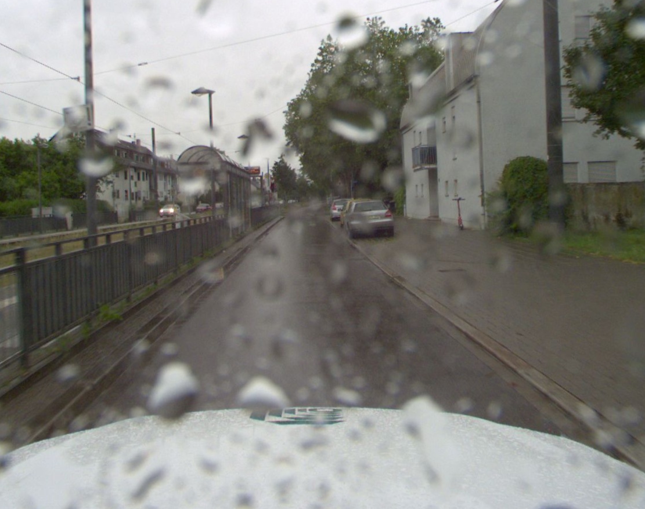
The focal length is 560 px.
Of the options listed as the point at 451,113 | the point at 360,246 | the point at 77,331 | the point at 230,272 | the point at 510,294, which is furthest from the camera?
the point at 451,113

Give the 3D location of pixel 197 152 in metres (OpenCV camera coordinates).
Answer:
(-4.30, -3.46, 18.76)

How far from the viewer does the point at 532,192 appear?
16.3 metres

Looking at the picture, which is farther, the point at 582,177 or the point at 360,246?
the point at 582,177

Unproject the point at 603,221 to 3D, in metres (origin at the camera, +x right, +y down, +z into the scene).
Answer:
(8.17, -1.00, 17.00)

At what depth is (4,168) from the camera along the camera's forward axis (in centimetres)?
4435

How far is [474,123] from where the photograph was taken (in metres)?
21.6

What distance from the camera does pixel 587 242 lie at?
14377mm

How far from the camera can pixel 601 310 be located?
23.3 feet

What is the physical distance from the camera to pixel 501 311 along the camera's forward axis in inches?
292

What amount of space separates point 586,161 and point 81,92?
19037 millimetres

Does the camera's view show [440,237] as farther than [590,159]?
No

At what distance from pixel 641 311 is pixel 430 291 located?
3019mm

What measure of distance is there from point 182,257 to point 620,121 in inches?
400

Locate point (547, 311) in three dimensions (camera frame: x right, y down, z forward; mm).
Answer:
(2770, 661, 7279)

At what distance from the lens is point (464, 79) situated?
72.6 feet

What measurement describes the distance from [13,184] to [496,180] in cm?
3678

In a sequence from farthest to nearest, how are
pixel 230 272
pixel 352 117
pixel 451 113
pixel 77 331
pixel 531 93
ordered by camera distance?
1. pixel 352 117
2. pixel 451 113
3. pixel 531 93
4. pixel 230 272
5. pixel 77 331

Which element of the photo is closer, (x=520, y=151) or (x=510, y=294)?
(x=510, y=294)

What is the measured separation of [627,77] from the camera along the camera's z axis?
12.3 meters

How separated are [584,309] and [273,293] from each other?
14.9ft

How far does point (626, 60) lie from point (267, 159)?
31.8m

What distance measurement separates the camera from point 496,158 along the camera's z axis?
67.8ft
